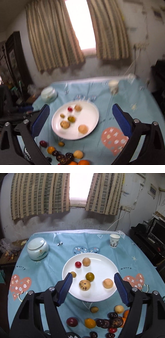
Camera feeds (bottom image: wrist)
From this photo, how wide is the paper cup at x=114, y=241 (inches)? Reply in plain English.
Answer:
Width-wise, the paper cup at x=114, y=241 comes in at 2.3 inches.
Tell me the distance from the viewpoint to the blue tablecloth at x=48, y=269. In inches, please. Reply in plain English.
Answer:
The depth of the blue tablecloth at x=48, y=269 is 12.7 inches.
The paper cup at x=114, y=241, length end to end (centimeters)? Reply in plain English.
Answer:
Based on the photo, the length of the paper cup at x=114, y=241 is estimated at 9.8 centimeters.
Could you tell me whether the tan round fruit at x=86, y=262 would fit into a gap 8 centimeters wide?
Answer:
yes
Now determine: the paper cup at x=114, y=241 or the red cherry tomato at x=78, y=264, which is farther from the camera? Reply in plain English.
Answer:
As for the paper cup at x=114, y=241 and the red cherry tomato at x=78, y=264, the farther away is the paper cup.
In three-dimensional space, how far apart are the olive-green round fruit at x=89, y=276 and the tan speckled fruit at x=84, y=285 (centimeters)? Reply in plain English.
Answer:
The estimated distance from the tan speckled fruit at x=84, y=285 to the olive-green round fruit at x=89, y=276 is 4.3 centimeters.
